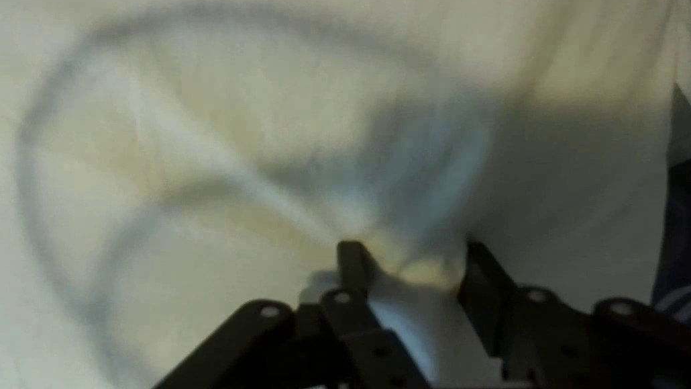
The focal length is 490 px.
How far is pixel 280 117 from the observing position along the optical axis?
158 millimetres

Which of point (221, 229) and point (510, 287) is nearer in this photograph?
point (510, 287)

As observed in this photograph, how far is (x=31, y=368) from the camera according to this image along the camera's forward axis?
0.186m

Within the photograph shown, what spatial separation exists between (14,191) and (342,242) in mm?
118

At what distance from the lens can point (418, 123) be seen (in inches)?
6.14

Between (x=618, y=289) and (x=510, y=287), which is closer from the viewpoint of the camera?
(x=510, y=287)

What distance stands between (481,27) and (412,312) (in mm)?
93

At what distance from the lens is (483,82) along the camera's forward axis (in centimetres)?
15.2

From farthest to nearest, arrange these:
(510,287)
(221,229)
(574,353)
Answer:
1. (221,229)
2. (510,287)
3. (574,353)

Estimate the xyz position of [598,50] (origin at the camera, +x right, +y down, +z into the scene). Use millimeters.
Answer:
(76, -43, 155)

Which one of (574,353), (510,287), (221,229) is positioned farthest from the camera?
(221,229)

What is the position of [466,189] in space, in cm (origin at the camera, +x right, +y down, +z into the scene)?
(3.8, -0.2, 15.8)

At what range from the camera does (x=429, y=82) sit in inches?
6.05

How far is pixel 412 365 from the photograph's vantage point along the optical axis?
0.094m

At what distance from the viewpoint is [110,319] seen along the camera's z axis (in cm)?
17.7

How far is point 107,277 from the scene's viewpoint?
0.570 ft

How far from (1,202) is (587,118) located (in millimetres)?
201

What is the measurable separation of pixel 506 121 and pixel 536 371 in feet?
0.266

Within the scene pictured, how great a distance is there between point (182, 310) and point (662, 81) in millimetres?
175

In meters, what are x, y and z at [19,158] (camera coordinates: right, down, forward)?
(-0.114, -0.012, 0.167)

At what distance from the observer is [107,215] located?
0.554 ft

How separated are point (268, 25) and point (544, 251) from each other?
0.384 ft
